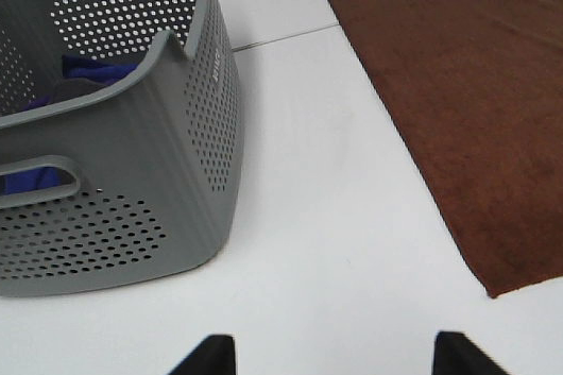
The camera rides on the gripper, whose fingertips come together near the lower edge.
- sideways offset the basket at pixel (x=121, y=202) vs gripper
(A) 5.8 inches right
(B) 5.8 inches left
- B
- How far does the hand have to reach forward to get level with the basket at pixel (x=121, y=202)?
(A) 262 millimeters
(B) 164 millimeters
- A
